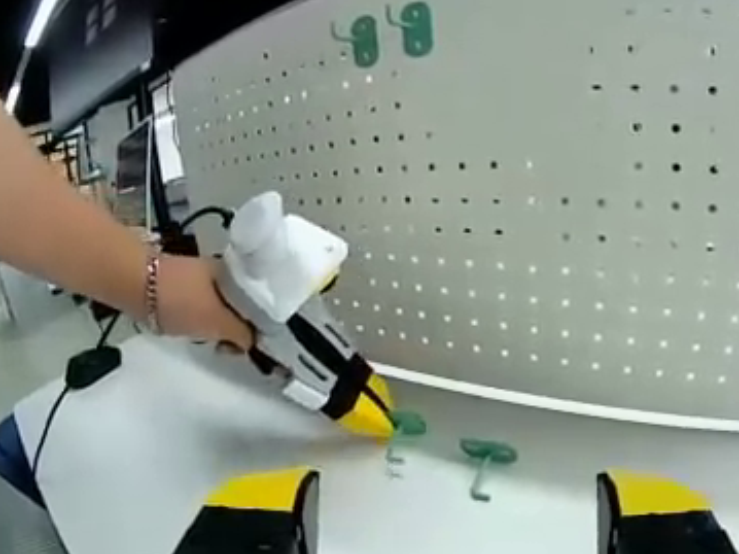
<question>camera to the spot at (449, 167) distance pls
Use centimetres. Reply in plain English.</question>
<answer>The depth of the spot at (449, 167) is 32.1 centimetres.</answer>
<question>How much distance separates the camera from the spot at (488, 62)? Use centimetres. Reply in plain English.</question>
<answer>In camera coordinates, the spot at (488, 62) has a depth of 27.2 centimetres.</answer>
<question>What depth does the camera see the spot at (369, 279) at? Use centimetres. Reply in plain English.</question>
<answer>The spot at (369, 279) lies at roughly 41.2 centimetres from the camera.</answer>
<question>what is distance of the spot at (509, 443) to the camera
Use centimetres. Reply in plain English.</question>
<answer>Measured from the camera, the spot at (509, 443) is 31.1 centimetres away.</answer>
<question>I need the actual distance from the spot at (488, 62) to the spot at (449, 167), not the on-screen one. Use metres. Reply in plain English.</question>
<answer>As the crow flies, the spot at (488, 62) to the spot at (449, 167) is 0.086 metres.</answer>
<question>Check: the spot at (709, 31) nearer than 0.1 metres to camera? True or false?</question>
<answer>False.</answer>
